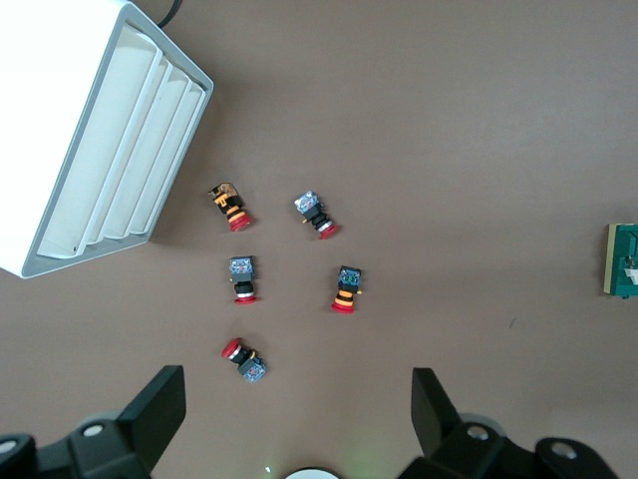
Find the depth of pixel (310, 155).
about 0.639 meters
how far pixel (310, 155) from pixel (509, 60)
about 0.357 meters
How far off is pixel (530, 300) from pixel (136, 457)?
about 0.717 meters
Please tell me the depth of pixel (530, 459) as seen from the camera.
about 0.101 meters
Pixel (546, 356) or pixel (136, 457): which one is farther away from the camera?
pixel (546, 356)
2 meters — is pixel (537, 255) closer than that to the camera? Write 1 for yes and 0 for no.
1
